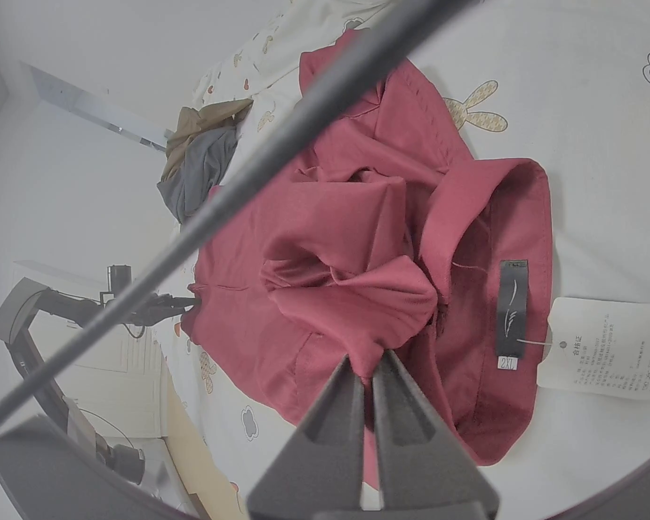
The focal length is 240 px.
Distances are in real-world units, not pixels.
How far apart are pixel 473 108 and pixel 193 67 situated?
63.27 inches

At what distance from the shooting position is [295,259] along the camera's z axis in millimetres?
165

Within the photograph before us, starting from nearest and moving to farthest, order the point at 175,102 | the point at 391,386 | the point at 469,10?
the point at 391,386 < the point at 469,10 < the point at 175,102

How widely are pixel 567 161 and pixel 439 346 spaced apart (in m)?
0.138

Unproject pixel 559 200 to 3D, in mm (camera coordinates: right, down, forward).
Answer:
(134, -31, 98)

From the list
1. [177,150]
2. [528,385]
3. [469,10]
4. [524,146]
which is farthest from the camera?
[177,150]

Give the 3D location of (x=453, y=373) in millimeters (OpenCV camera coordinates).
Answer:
(68, 66, 120)

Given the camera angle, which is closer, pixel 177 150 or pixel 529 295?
pixel 529 295

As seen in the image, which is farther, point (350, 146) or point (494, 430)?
point (350, 146)

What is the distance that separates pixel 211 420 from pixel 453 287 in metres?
0.482

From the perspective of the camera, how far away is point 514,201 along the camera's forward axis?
10.8 cm

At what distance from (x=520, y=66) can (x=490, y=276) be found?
173mm

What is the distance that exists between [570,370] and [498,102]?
18.6cm

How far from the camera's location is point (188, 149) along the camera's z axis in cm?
58.8

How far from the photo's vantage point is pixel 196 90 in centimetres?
114.0

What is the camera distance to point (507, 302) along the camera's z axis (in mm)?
105

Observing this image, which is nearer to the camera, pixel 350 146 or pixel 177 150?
pixel 350 146

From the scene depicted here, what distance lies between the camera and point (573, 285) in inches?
3.47

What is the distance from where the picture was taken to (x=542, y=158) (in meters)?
0.106

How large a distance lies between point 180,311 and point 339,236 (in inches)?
20.11

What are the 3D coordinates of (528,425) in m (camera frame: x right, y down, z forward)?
(0.103, 0.096, 0.091)

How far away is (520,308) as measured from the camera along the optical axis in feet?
0.325

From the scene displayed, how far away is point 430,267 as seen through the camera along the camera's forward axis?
0.398 ft
